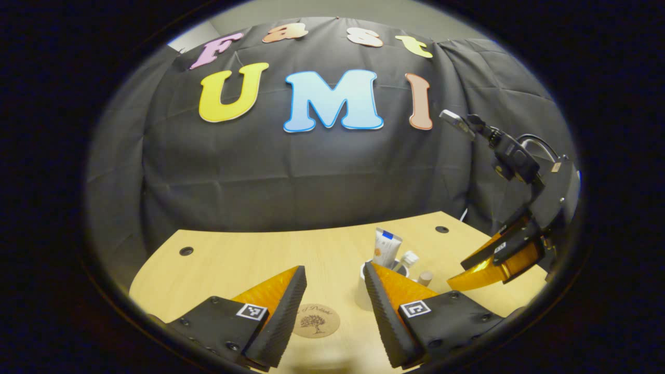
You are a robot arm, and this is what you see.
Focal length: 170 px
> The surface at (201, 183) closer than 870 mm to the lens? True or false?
True.
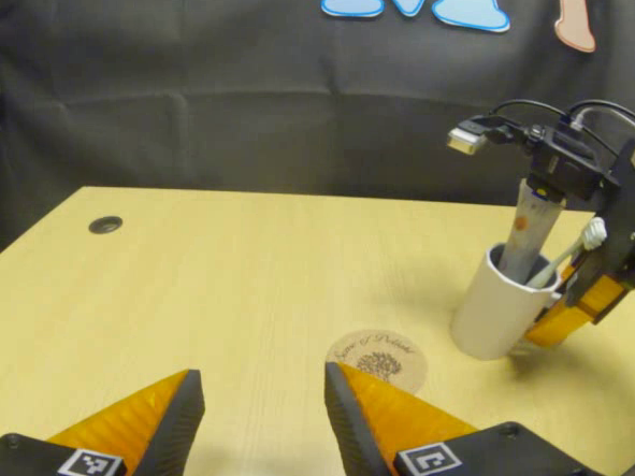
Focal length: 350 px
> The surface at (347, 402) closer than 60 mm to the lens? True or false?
False.
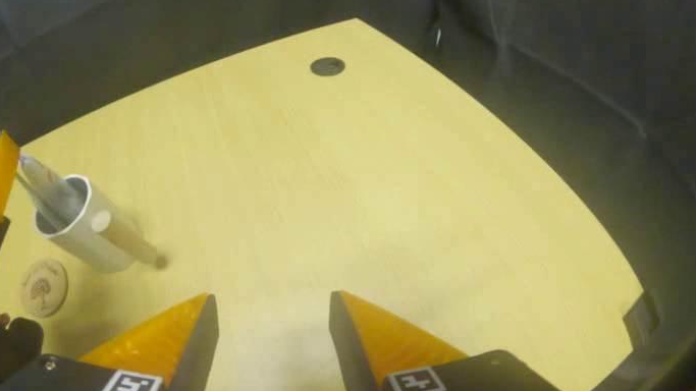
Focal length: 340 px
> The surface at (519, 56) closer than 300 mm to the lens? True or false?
False.
